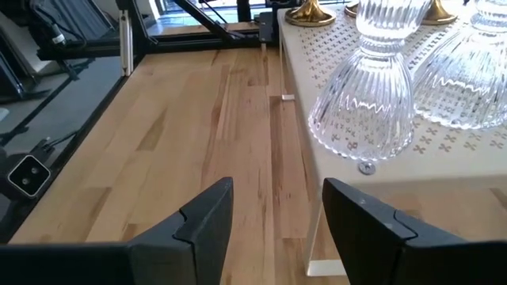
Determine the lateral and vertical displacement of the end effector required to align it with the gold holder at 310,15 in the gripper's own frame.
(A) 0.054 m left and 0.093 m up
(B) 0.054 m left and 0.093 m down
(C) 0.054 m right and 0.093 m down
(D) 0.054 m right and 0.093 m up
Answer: (D)
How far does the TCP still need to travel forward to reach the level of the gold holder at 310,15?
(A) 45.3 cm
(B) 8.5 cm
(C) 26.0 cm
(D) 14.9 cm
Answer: (C)
